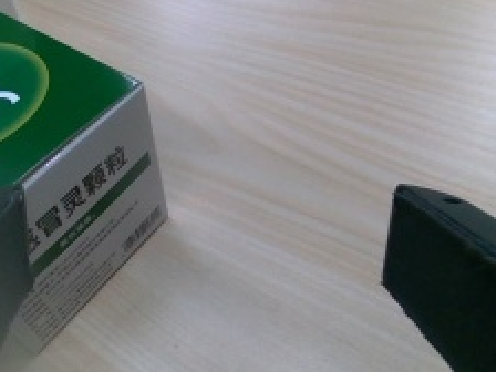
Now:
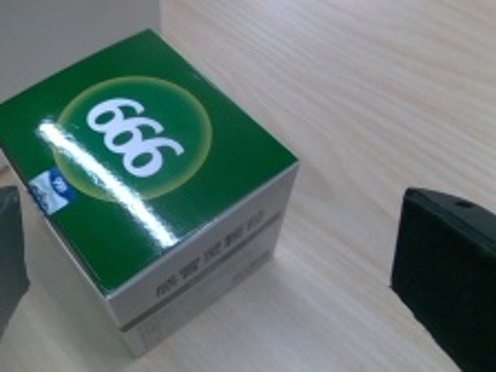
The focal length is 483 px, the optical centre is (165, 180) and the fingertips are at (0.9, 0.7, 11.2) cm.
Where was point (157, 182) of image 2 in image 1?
out of view
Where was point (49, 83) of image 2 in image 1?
out of view
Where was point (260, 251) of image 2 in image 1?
[146, 208]
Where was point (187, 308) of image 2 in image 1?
[75, 282]
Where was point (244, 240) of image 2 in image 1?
[113, 187]
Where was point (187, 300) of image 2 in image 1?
[69, 268]
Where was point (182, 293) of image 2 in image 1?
[57, 257]
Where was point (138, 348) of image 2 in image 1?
[33, 342]
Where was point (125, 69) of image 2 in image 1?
out of view
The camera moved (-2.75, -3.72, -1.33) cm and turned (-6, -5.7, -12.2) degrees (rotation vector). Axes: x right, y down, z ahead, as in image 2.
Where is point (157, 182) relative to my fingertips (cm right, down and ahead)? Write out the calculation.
Match in image 1: out of view, so can't triangulate
Estimated depth ~ 15.2 cm
Right of the camera = (x - centre x) * depth / focal length = (157 - 165) * 15.2 / 483 = -0.3 cm
Down from the camera = (y - centre y) * depth / focal length = (182 - 180) * 15.2 / 483 = 0.1 cm
Offset = (right, down, depth) - fingertips = (-0.3, 0.1, 15.2) - (0.9, 0.7, 11.2) = (-1.2, -0.6, 4.0) cm
If I closed now, would that point be between the fingertips? no
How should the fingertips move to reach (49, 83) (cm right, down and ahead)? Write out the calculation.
Match in image 1: out of view, so can't triangulate
Estimated depth ~ 17.9 cm
Right of the camera = (x - centre x) * depth / focal length = (49 - 165) * 17.9 / 483 = -4.3 cm
Down from the camera = (y - centre y) * depth / focal length = (83 - 180) * 17.9 / 483 = -3.6 cm
Offset = (right, down, depth) - fingertips = (-4.3, -3.6, 17.9) - (0.9, 0.7, 11.2) = (-5.2, -4.3, 6.7) cm
If I closed now, would that point be between the fingertips? no
